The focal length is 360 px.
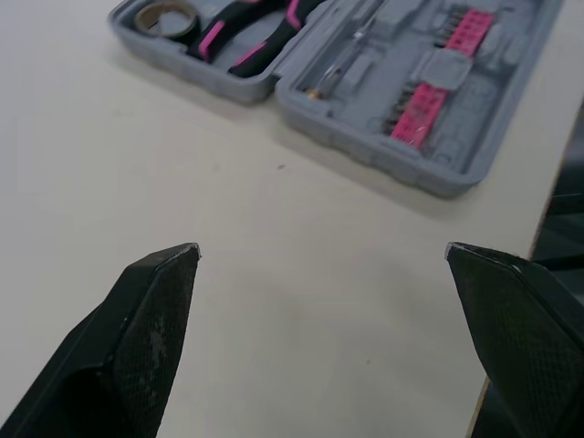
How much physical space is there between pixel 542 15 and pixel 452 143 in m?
0.115

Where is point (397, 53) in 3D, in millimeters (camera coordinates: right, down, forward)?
(66, -106, 228)

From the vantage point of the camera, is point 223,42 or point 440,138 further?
point 223,42

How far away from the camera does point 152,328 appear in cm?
6.8

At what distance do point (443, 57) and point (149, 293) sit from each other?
0.214 meters

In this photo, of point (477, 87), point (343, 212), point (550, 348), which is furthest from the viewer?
point (477, 87)

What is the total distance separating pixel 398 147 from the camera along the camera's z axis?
0.178 m

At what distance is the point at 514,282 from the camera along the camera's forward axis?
0.236ft

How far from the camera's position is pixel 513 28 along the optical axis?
231 millimetres

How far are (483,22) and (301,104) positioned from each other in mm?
135

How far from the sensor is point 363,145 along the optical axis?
0.605 feet

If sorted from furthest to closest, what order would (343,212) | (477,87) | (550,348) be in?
(477,87)
(343,212)
(550,348)

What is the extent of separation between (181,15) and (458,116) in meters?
0.192

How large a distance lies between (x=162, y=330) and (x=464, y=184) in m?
0.150

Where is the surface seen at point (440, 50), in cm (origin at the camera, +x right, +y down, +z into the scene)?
(8.7, -10.1, 21.3)

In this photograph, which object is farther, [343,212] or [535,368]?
[343,212]

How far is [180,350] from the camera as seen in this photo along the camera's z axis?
0.084m

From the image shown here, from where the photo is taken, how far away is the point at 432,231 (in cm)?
18.4

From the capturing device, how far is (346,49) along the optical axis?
0.223m

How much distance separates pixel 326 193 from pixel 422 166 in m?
0.051

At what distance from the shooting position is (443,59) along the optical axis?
0.688ft

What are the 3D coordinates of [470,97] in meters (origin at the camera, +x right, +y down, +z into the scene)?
(0.104, -0.073, 0.212)

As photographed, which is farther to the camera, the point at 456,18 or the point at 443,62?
the point at 456,18
